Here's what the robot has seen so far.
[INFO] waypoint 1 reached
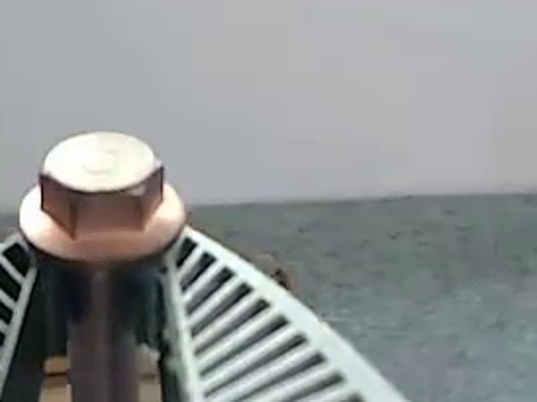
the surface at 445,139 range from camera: 65.2 centimetres
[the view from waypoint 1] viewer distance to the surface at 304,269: 55.3 centimetres
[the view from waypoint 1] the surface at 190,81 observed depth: 55.2 centimetres
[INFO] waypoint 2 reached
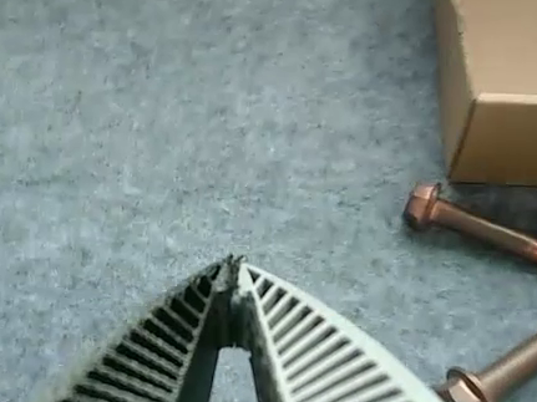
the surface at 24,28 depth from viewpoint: 30.3 centimetres
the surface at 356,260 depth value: 21.7 centimetres
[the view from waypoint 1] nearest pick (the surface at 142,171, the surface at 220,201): the surface at 142,171
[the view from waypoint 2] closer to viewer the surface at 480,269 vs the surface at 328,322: the surface at 328,322
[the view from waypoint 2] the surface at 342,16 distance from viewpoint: 28.8 centimetres
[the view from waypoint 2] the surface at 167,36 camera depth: 29.1 centimetres
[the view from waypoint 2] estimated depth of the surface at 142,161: 25.0 centimetres
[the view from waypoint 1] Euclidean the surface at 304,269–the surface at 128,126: 13.9 centimetres
